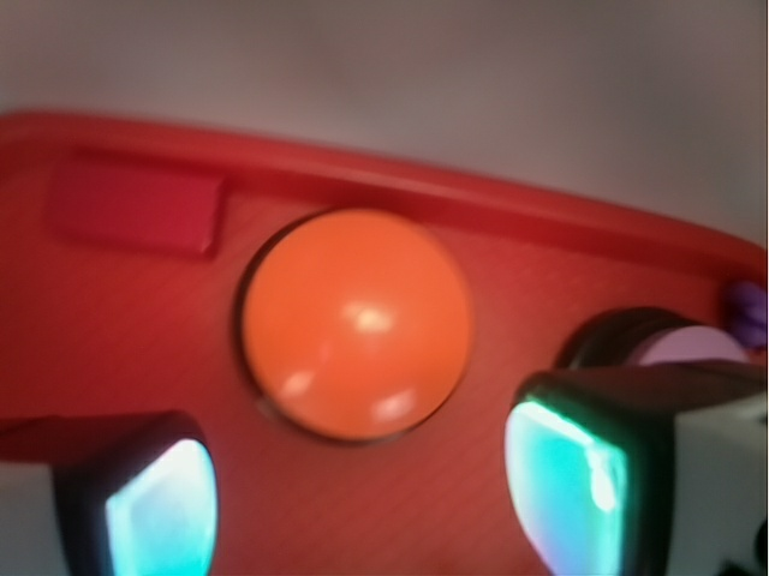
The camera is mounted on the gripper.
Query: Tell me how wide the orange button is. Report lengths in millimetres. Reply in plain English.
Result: Looks like 72 millimetres.
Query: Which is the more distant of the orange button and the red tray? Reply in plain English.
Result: The red tray, by depth.
